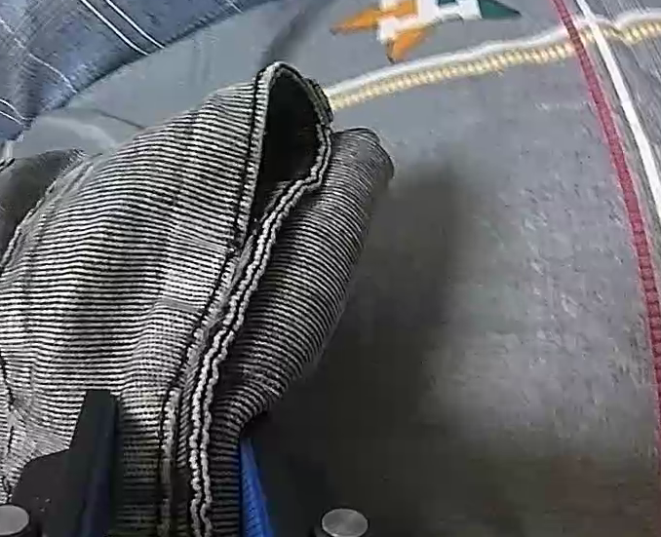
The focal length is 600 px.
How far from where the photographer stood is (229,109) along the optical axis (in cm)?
13.4

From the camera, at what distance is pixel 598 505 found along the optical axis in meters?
0.15

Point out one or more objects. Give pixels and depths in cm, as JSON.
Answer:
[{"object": "pants", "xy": [155, 268], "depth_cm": 12.2}]

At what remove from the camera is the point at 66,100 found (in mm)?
454

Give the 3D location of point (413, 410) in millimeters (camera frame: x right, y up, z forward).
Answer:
(28, -45, 190)

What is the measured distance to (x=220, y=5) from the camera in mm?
401

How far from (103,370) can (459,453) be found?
112 millimetres

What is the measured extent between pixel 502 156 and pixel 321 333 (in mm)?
131

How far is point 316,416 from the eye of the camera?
7.95 inches

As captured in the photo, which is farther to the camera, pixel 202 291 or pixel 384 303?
pixel 384 303

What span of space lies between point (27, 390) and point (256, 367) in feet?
0.18

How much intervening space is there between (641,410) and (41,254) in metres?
0.17

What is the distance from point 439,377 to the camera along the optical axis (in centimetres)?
19.2

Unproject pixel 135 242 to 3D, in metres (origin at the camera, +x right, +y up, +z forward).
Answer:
(-0.042, 0.006, 0.124)

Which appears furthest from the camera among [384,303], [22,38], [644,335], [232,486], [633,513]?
[22,38]

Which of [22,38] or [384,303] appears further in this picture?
[22,38]

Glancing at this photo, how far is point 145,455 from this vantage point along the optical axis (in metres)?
0.10

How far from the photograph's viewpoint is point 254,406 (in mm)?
114
